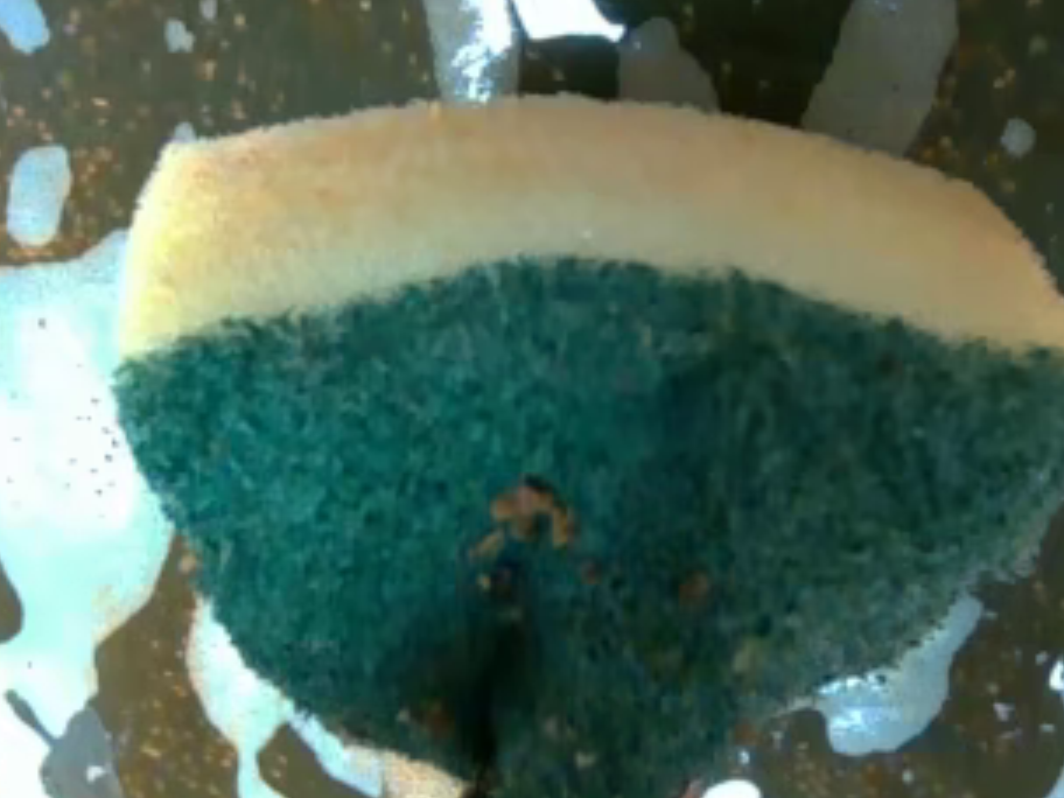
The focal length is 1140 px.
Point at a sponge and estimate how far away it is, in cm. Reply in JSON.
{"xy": [603, 372], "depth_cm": 7.2}
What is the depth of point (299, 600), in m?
0.078
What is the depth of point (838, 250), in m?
0.074
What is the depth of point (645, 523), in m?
0.074
